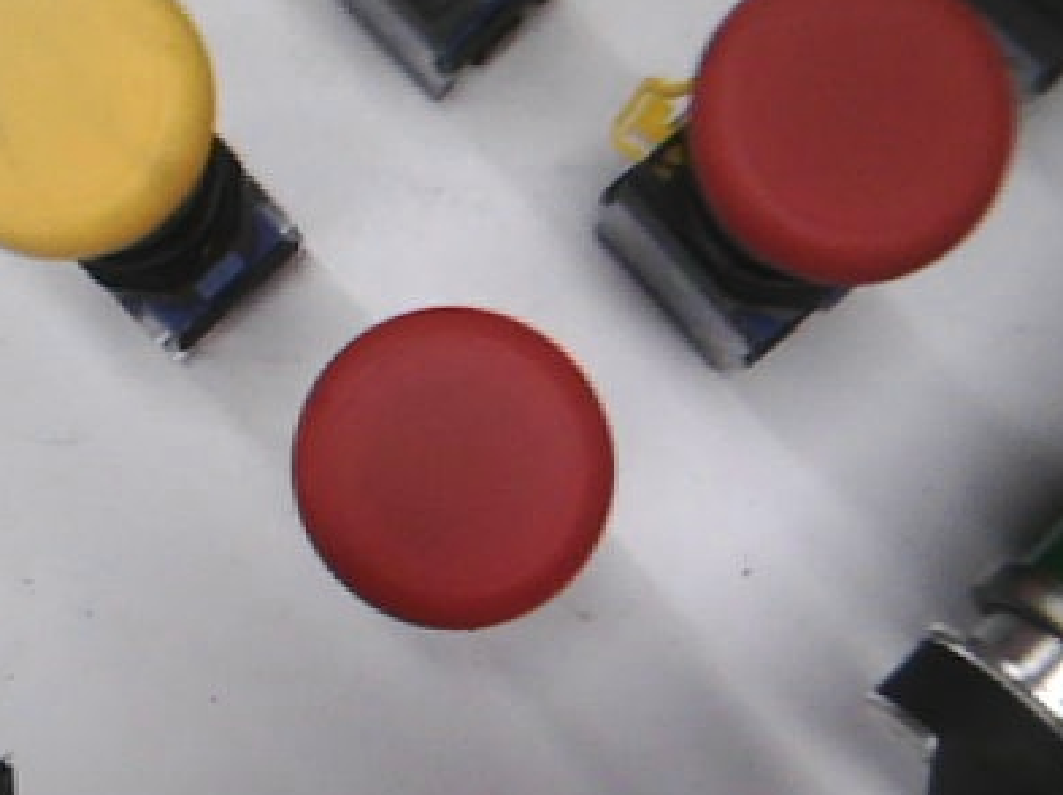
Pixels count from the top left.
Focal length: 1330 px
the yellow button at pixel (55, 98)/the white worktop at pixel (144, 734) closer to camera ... the yellow button
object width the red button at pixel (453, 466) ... 3.8 cm
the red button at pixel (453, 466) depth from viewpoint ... 15.7 cm
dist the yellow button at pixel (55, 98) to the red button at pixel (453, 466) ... 6.4 cm
